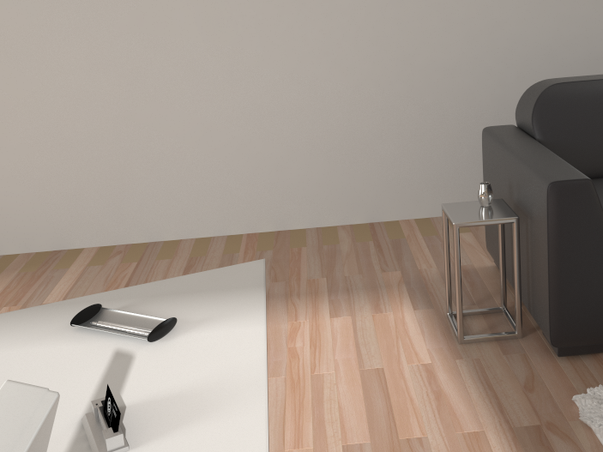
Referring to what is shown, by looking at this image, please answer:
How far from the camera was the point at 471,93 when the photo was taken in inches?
156

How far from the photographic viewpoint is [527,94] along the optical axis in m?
3.18

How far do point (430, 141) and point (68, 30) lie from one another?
1.98 m

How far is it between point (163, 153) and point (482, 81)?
1.75 metres

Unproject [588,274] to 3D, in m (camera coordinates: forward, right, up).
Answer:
(2.54, 0.97, -0.16)

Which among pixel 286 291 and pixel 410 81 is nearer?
pixel 286 291

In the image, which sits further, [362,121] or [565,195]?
[362,121]

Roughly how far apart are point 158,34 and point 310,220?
1.28 metres

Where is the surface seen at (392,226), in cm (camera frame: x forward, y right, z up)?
(411, 49, 0)

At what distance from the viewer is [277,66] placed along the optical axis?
12.8ft

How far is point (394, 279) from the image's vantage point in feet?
11.3

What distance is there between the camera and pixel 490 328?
9.60ft

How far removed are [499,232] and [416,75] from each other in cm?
130

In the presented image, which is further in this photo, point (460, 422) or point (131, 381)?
point (460, 422)

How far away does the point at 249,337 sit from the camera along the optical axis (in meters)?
1.52

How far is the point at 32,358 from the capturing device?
1533 mm

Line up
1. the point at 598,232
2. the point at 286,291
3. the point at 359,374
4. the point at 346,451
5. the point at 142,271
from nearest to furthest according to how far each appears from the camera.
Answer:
the point at 346,451 < the point at 598,232 < the point at 359,374 < the point at 286,291 < the point at 142,271

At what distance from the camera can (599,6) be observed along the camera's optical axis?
3.80m

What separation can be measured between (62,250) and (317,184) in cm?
142

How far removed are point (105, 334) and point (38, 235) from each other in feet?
9.18

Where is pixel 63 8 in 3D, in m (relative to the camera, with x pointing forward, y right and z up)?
(3.80, -1.22, 1.11)

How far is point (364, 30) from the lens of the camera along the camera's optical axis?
384 cm

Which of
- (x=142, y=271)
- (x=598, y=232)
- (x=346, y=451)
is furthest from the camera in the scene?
(x=142, y=271)
